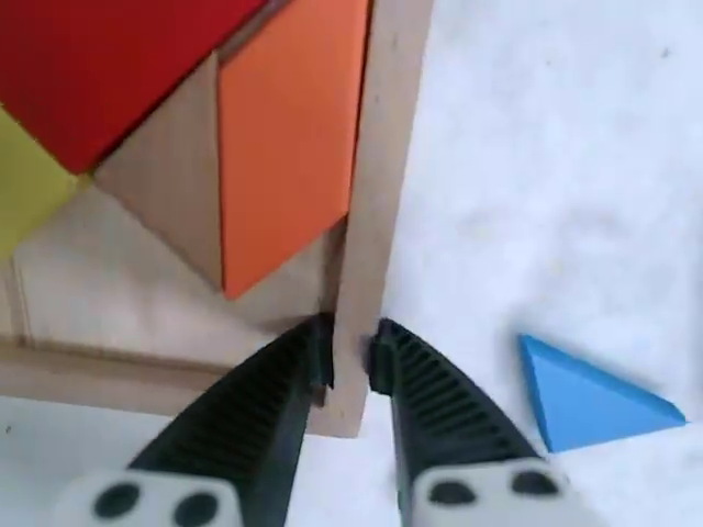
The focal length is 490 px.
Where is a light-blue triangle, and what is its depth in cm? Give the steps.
Location: (584, 406)
Edge pixels: (569, 449), (605, 372)
Size in pixels = sqrt((605 - 569)^2 + (449 - 372)^2) = 85 px
Actual size ≈ 2.1 cm
Distance = focal length * actual size / size in pixels = 490 * 2.1 / 85 = 12.1 cm
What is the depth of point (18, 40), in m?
0.082
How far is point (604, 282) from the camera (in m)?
0.112
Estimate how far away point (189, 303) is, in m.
0.118
